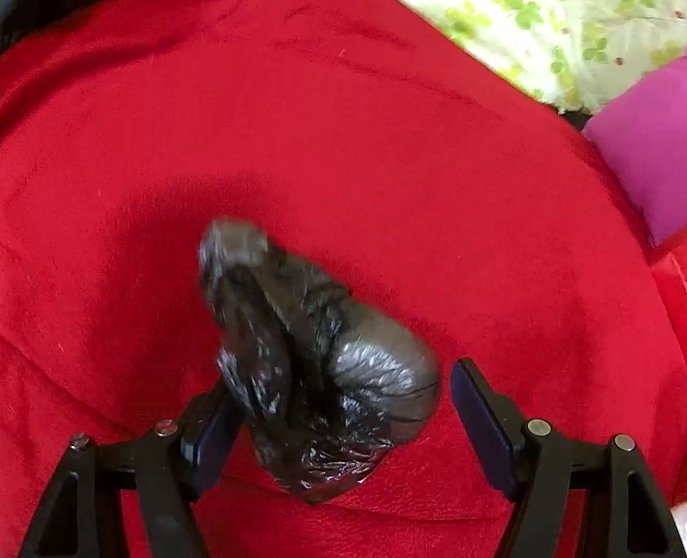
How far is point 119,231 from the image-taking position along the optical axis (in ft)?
0.48

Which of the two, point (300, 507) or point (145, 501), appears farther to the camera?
point (300, 507)

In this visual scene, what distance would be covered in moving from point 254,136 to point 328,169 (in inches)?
2.29

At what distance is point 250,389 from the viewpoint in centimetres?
8.8

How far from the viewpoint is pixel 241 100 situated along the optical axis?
0.726 feet

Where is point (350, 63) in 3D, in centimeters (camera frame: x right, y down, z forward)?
(0.6, -23.1, 29.2)

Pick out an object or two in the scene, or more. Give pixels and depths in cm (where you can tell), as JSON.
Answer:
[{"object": "crumpled black plastic bag", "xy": [319, 370], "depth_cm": 9.7}, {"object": "red blanket", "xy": [404, 138], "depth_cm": 23.9}, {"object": "pink pillow", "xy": [678, 138]}]

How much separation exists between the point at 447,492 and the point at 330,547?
2.37 inches

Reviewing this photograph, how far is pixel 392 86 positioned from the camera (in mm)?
283

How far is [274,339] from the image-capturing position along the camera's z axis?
0.09 meters

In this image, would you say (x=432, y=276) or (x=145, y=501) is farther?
(x=432, y=276)

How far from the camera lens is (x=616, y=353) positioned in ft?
0.63

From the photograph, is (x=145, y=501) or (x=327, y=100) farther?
(x=327, y=100)

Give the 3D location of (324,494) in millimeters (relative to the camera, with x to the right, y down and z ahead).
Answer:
(-7, 78, 99)

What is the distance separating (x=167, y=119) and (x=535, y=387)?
1.006ft

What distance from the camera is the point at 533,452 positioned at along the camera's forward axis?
0.207 feet

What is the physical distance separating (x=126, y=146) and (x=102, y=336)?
134 mm

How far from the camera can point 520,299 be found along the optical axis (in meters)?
0.19
